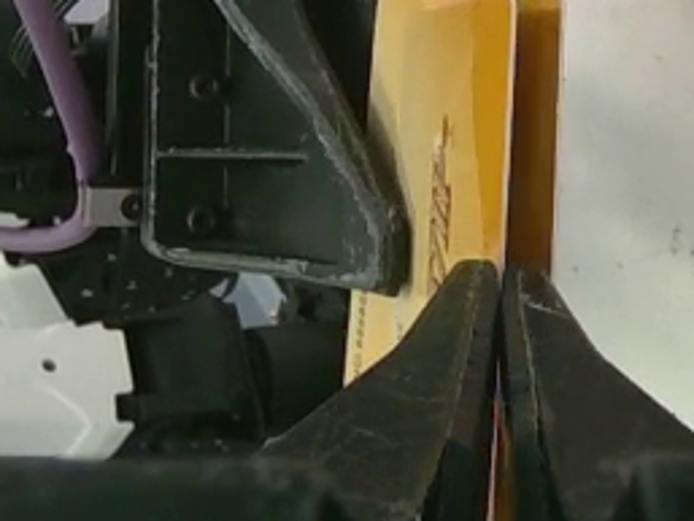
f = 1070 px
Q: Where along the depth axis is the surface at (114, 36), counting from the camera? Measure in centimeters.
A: 25.6 cm
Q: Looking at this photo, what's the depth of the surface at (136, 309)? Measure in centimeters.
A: 41.4 cm
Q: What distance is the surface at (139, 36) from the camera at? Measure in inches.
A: 10.0 in
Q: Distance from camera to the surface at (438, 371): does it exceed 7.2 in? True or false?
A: False
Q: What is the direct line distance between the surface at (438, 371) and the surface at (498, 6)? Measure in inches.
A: 2.7 in
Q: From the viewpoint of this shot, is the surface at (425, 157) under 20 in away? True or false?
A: True
